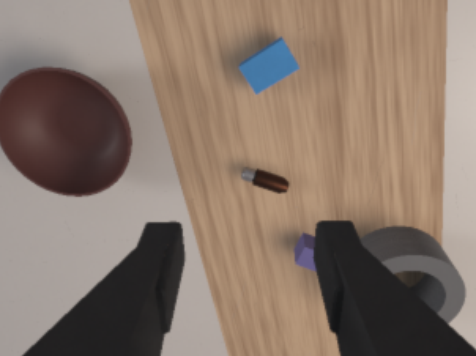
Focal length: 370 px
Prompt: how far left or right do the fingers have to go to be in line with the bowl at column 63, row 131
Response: 0.192 meters left

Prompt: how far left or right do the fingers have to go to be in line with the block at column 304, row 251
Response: 0.063 meters right

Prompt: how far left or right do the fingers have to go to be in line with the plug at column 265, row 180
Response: 0.019 meters right

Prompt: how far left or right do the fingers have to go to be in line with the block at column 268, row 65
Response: 0.019 meters right

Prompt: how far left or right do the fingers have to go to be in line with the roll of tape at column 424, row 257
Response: 0.176 meters right

